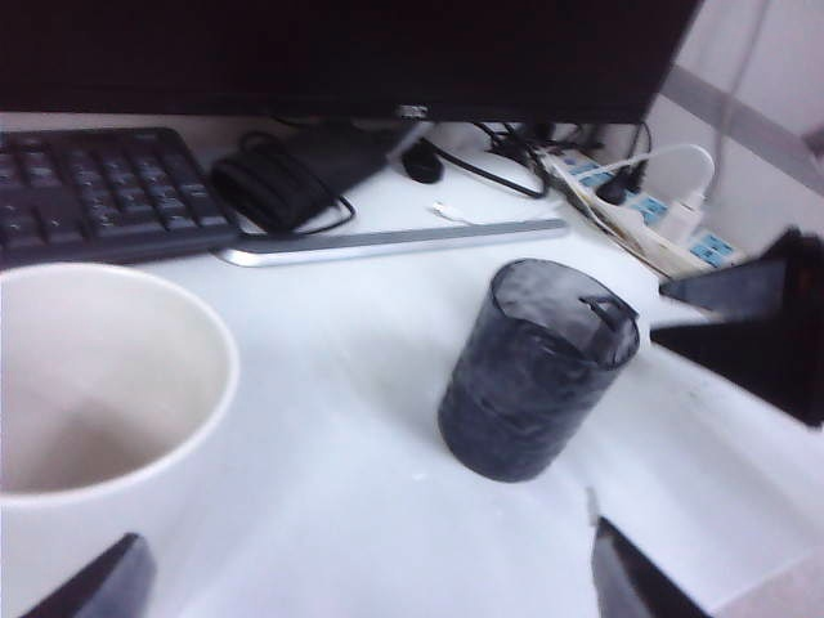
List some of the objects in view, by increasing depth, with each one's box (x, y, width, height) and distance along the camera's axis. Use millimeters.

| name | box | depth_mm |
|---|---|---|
| dark gray cup | [438, 260, 201, 222] | 300 |
| black keyboard | [0, 127, 238, 141] | 362 |
| black computer monitor | [0, 0, 699, 122] | 473 |
| white power strip | [545, 152, 200, 124] | 573 |
| white power plug | [655, 191, 49, 55] | 644 |
| black power plug | [596, 166, 36, 39] | 675 |

